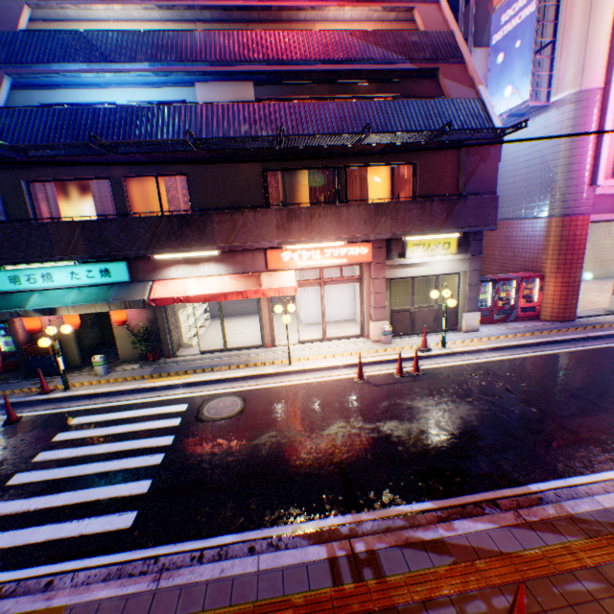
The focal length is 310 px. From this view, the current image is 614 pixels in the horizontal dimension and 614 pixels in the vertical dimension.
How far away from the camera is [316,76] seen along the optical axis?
1194 centimetres

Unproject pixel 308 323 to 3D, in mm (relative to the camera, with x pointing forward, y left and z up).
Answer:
(15859, -74, -867)

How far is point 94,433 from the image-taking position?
26.7 ft

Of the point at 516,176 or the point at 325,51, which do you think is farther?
the point at 516,176

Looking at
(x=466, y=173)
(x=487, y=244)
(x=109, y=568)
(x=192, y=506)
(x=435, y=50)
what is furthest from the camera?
(x=487, y=244)

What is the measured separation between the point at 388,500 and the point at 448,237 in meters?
9.88

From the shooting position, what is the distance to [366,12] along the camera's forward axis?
13.2 metres

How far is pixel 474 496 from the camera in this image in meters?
5.50

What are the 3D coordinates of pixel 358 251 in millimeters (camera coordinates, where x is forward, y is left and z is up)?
(11836, -1979, 2127)

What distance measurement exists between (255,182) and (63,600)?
11056mm

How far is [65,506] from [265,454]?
152 inches

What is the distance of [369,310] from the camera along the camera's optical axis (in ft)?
41.8

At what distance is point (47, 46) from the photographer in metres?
10.6

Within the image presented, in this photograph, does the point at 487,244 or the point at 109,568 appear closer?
the point at 109,568

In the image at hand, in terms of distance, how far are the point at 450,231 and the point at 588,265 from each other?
1787 centimetres

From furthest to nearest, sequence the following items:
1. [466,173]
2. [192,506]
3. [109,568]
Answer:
1. [466,173]
2. [192,506]
3. [109,568]

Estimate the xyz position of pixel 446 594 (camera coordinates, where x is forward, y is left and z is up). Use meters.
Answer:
(3.90, -1.77, -3.65)

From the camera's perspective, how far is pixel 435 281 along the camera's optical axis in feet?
41.4

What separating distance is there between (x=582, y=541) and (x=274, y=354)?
30.9ft

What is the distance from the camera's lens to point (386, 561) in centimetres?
433

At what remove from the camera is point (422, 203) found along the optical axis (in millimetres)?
10703

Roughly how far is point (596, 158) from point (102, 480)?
18851 millimetres

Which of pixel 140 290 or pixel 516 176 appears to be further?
pixel 516 176
